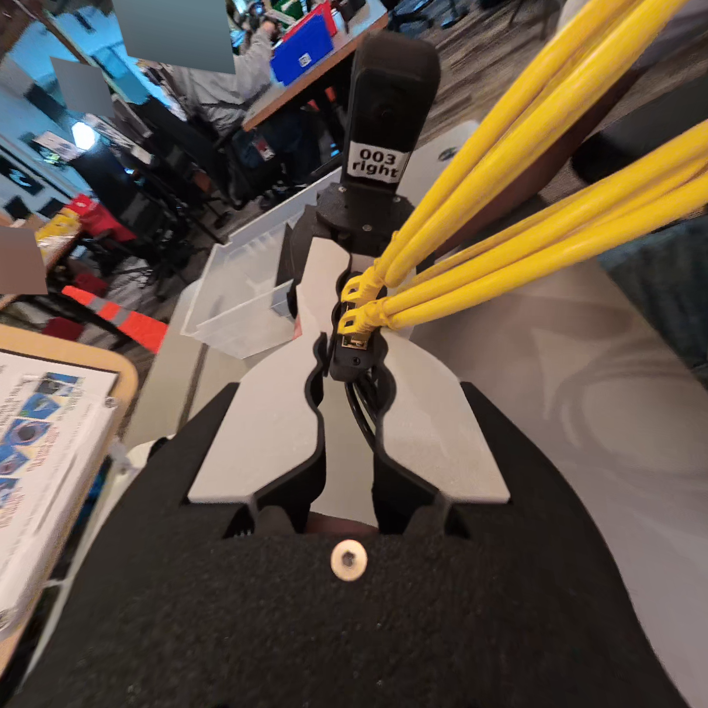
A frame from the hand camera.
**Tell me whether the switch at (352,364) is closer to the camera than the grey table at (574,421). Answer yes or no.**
yes

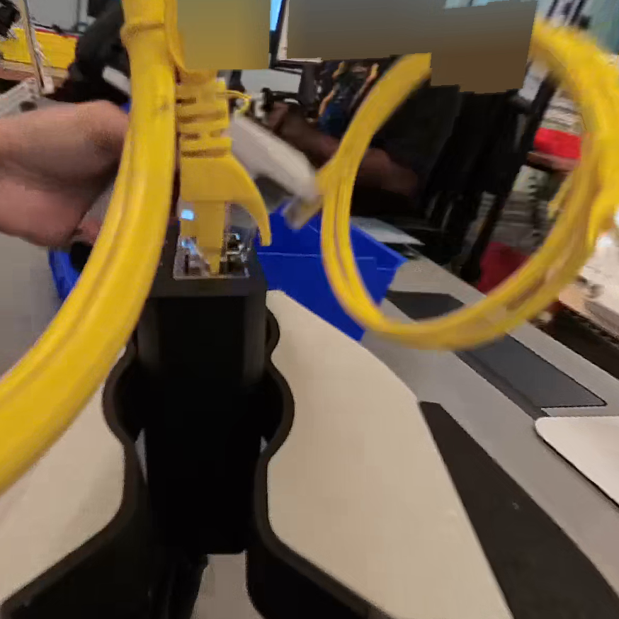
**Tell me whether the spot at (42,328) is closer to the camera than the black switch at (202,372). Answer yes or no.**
no

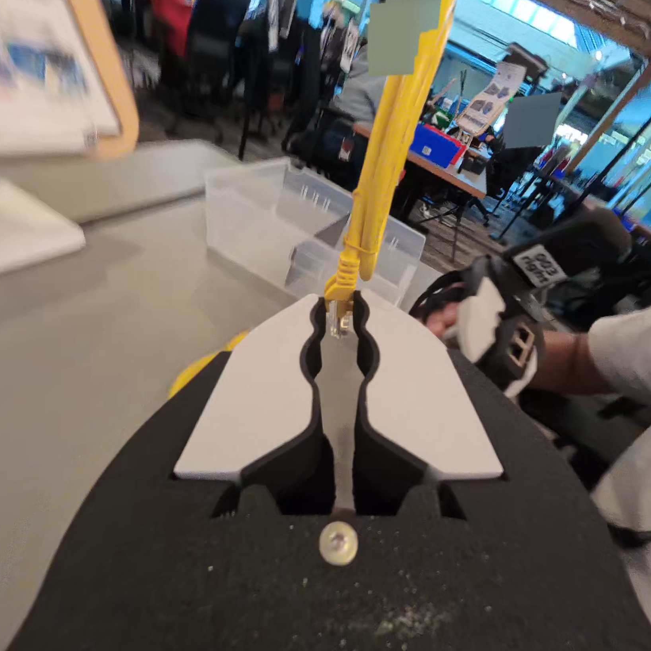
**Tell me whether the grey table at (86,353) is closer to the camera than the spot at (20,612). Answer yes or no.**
no

